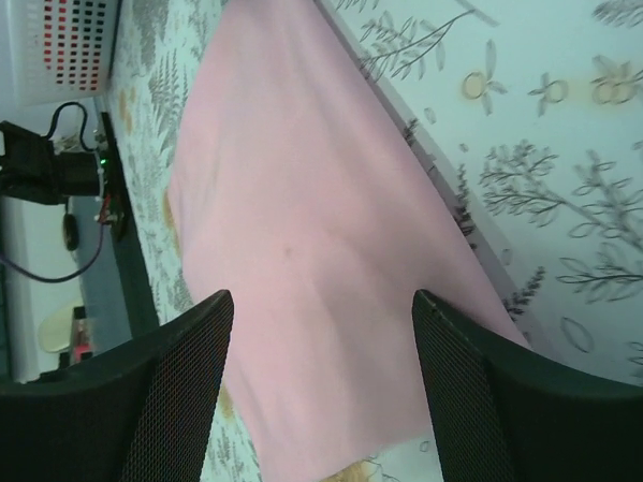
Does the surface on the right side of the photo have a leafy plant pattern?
Yes, it does.

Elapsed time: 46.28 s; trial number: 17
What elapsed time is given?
46.28 s

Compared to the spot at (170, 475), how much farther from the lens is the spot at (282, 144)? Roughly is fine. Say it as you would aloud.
one hundred fourteen millimetres

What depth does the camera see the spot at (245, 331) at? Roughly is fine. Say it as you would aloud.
two hundred thirty-six millimetres

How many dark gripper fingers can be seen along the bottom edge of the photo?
Two dark gripper fingers are visible.

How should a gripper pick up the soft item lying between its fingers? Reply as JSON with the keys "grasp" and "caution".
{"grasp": "pinch a raised fold or an edge of the fabric and lift slowly", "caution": "avoid catching the patterned surface underneath"}

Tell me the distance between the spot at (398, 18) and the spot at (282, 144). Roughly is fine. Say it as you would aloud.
seventy-six millimetres

